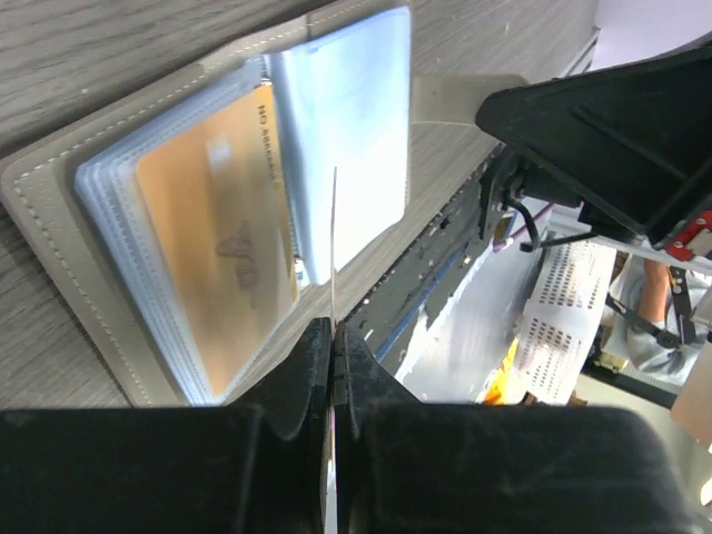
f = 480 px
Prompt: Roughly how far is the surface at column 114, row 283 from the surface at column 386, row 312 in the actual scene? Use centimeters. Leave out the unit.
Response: 20.9

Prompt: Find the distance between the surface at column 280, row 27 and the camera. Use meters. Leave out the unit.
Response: 0.146

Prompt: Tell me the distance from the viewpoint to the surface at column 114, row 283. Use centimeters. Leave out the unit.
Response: 12.6

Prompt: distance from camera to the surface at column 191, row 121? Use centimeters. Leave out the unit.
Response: 11.6

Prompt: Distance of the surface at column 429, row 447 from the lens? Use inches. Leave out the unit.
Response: 1.3

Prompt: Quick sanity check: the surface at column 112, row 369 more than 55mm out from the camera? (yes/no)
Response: Yes

